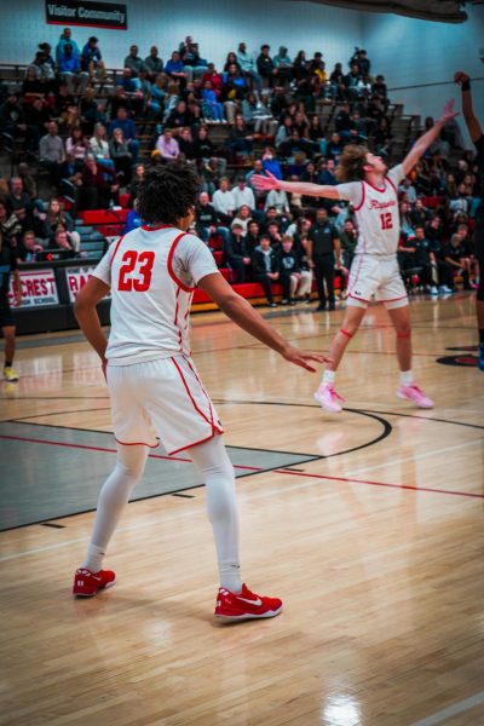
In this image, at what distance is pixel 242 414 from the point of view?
8.71m

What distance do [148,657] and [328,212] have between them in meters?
20.4

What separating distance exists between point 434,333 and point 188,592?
10.3 m

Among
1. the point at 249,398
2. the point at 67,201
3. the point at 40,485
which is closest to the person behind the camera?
the point at 40,485

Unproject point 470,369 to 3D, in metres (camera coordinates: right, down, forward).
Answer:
(2.27, 0.07, 10.62)

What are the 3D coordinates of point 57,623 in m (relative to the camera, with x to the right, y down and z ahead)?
(-0.71, 1.00, 4.10)

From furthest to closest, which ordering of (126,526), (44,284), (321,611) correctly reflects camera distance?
(44,284)
(126,526)
(321,611)

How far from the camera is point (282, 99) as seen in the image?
26047 millimetres

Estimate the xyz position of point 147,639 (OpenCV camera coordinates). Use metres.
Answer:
(-0.34, 1.00, 3.86)

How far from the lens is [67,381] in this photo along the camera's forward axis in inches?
436

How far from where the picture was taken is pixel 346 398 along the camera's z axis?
9.28m

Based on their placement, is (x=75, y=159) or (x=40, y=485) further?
(x=75, y=159)

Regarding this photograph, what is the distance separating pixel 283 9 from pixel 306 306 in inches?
513

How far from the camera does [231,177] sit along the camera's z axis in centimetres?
2341

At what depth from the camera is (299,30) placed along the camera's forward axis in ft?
98.1

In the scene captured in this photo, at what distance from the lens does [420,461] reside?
667cm

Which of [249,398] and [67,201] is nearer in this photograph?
[249,398]

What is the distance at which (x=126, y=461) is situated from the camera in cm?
431

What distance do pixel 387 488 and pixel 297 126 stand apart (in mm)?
20363

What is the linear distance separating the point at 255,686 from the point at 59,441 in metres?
4.71

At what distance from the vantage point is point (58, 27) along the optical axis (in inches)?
944

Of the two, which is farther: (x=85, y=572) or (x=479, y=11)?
(x=479, y=11)

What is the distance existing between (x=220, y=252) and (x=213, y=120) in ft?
17.1
